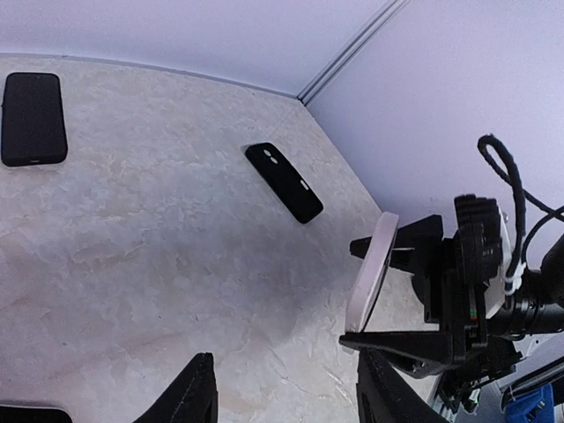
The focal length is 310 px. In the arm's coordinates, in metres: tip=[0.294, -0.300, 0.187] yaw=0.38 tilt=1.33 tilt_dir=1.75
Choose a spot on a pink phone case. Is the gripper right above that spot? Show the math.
Pink phone case: at (369, 270)
Spot straight below the gripper: (146, 410)
Gap right in the image ≈ 0.070 m
Gap up in the image ≈ 0.072 m
Image right, in the arm's axes = (cos(yaw), sin(yaw)) = (cos(0.38), sin(0.38)) = (0.929, 0.371)
Image up, in the arm's axes = (-sin(yaw), cos(yaw)) = (-0.371, 0.929)
Move = gap right × image right + gap up × image up = 0.070 × (0.929, 0.371) + 0.072 × (-0.371, 0.929) = (0.038, 0.093) m
New position = tip + move = (0.294, -0.300) + (0.038, 0.093) = (0.332, -0.207) m
Length of the move = √(0.038² + 0.093²) = 0.100 m
Lined up (within 0.02 m)? 0.100 ≥ 0.02, so no
